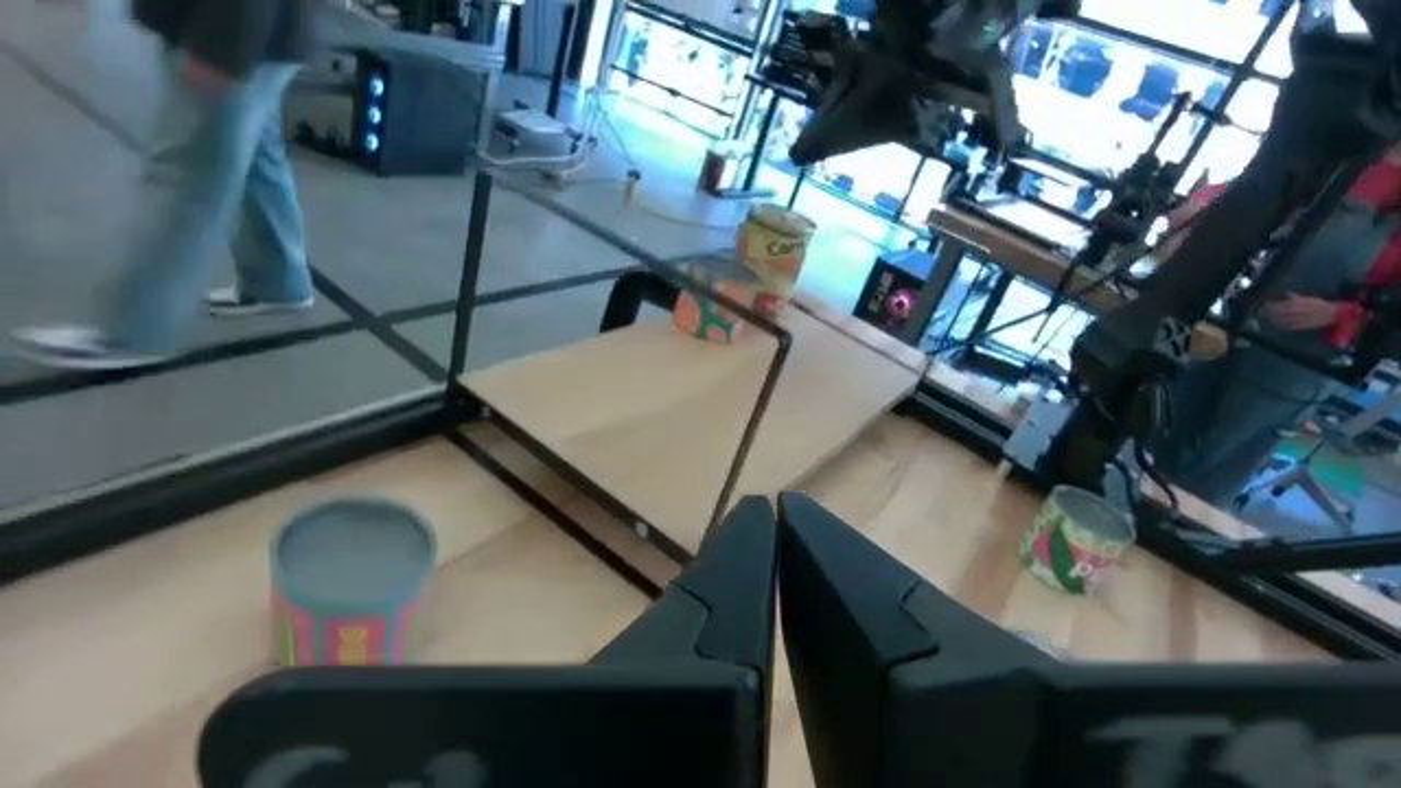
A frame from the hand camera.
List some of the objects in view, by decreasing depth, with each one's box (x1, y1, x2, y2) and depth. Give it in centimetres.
- black computer tower: [348, 48, 488, 175], 322.1 cm
- black computer tower: [854, 250, 933, 335], 255.5 cm
- wooden board: [926, 206, 1226, 359], 182.0 cm
- tin can: [738, 204, 817, 304], 63.9 cm
- tin can: [672, 256, 773, 344], 61.7 cm
- wooden board: [803, 416, 1331, 661], 59.1 cm
- wooden board: [464, 309, 919, 552], 48.6 cm
- black metal frame: [0, 173, 1401, 661], 30.5 cm
- tin can: [271, 499, 436, 665], 29.2 cm
- wooden board: [0, 440, 646, 788], 28.3 cm

